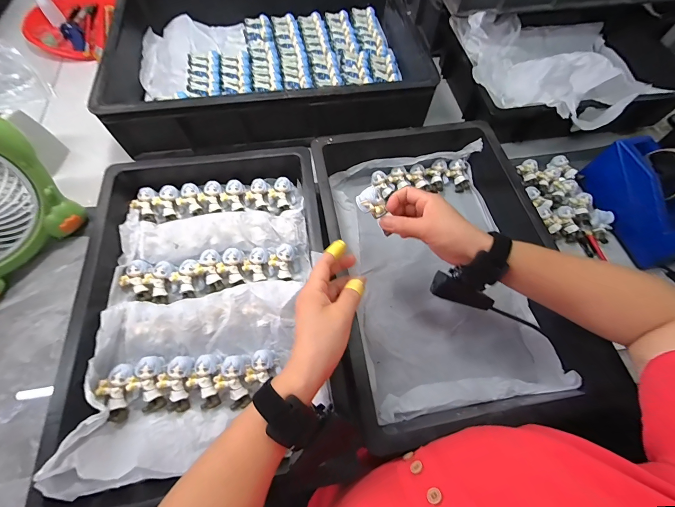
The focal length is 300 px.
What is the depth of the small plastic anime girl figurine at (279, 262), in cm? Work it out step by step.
Edge pixels: (283, 243), (283, 280)
Actual size ≈ 5.5 cm
Size in pixels = 280 − 243 = 37 px
Distance = focal length × actual size / size in pixels = 300 × 5.5 / 37 = 44.6 cm
